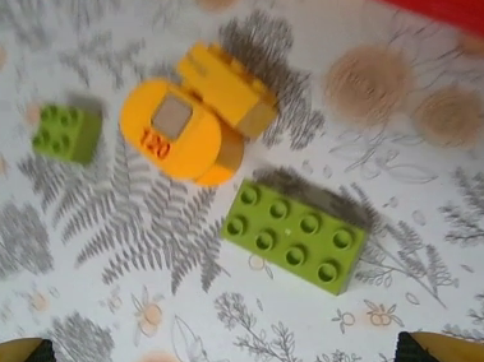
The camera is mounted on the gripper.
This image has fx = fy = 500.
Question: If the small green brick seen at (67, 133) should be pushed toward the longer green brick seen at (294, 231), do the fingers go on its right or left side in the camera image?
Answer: Left

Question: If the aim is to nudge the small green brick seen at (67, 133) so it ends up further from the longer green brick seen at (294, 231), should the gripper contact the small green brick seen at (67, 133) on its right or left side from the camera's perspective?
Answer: Right

